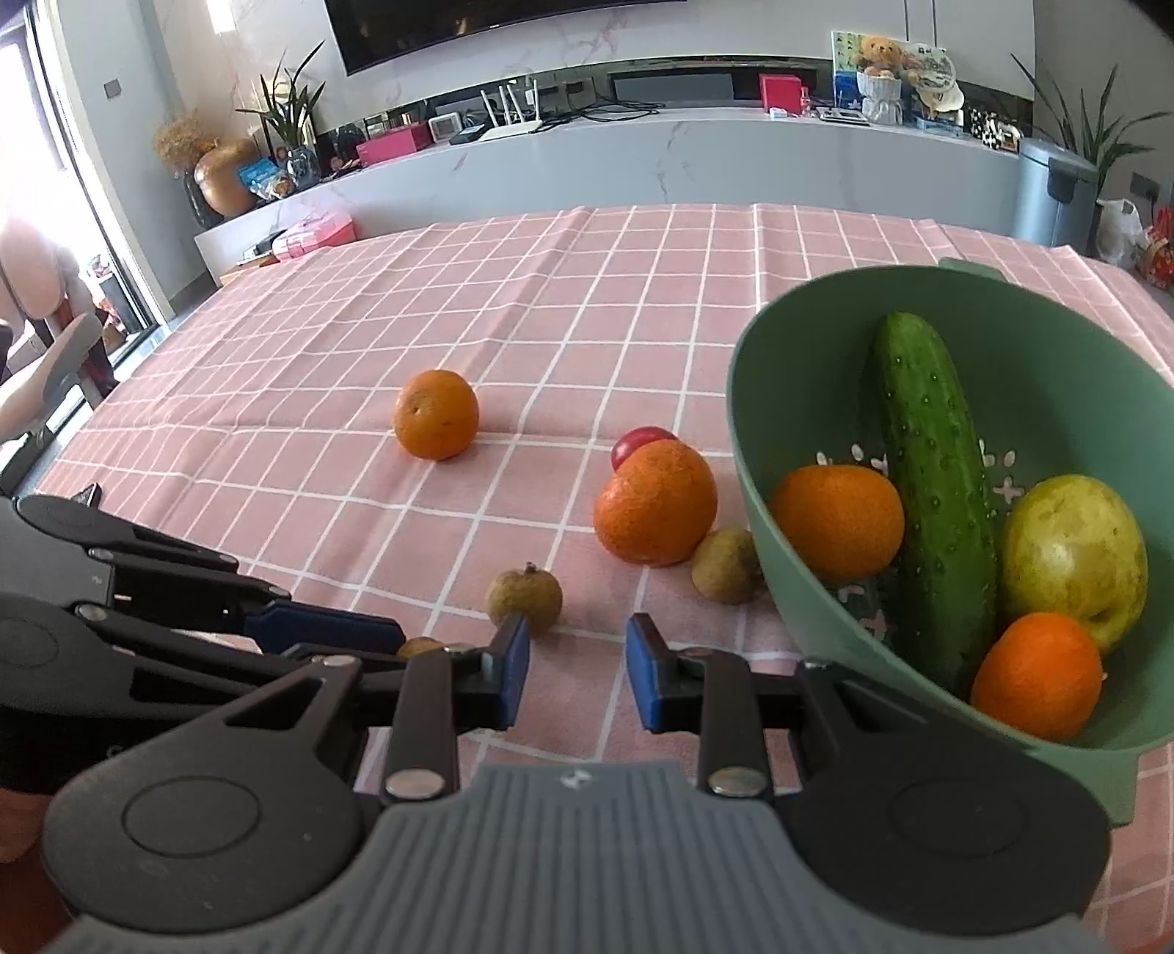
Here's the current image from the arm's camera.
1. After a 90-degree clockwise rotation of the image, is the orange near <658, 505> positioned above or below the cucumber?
above
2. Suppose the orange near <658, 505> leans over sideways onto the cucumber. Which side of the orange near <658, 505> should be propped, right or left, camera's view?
right
